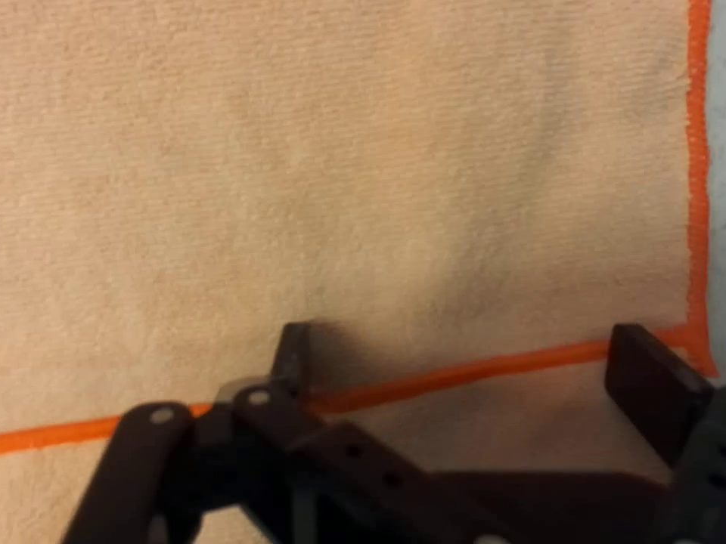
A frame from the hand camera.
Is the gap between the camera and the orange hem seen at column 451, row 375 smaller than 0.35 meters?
Yes.
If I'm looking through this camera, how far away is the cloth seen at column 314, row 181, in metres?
0.159 meters from the camera.
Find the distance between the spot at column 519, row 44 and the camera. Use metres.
Around 0.154 meters.
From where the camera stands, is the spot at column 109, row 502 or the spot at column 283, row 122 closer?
Looks like the spot at column 109, row 502.
